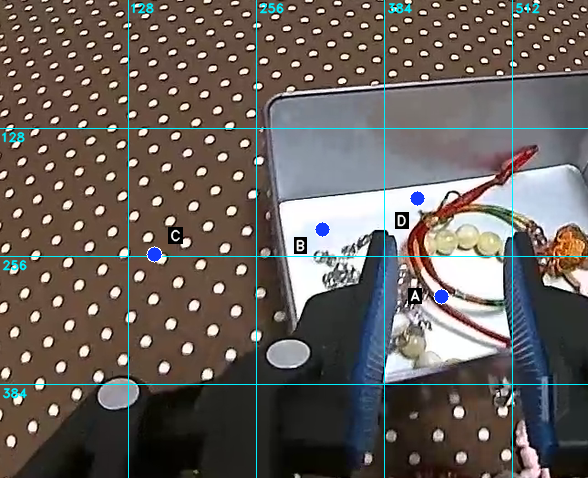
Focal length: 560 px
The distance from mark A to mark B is 5 centimetres.
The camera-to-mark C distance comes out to 22 centimetres.
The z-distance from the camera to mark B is 23 centimetres.
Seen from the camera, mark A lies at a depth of 21 centimetres.
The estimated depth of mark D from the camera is 23 centimetres.
